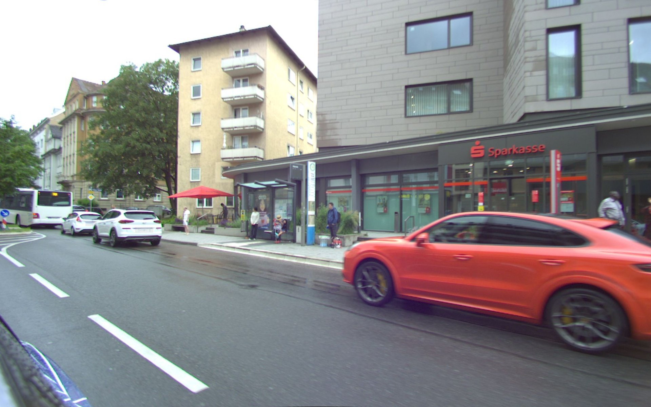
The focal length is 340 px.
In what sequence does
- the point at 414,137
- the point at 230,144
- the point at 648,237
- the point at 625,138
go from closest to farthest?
the point at 648,237, the point at 625,138, the point at 414,137, the point at 230,144

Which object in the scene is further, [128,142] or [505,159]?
[128,142]

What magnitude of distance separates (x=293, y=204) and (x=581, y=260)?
12164 mm

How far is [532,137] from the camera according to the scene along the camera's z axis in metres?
12.2

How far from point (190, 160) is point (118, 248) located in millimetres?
21641

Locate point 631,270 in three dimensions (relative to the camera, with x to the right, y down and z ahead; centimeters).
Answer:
(335, 72, 364)

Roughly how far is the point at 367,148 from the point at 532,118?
694 centimetres

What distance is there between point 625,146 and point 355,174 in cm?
1081

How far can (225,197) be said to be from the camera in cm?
3253

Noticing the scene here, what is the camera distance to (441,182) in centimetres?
1425

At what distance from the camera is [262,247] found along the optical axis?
1363 cm

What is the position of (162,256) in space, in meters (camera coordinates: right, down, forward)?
(-6.67, 2.24, 14.31)

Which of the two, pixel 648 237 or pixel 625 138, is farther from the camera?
pixel 625 138

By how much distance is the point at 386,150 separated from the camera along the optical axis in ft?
53.3

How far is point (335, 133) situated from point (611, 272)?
17370 millimetres

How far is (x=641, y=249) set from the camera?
3.71 metres

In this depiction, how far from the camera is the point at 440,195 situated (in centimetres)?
1601

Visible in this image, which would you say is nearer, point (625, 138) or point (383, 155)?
point (625, 138)

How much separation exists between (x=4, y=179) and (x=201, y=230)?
10.8 meters

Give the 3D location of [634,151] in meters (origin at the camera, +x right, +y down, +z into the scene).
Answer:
(10.44, -1.65, 11.26)

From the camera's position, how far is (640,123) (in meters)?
11.0

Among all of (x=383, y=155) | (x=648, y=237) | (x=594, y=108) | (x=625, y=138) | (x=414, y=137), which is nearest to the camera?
(x=648, y=237)

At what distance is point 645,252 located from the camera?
3657 millimetres
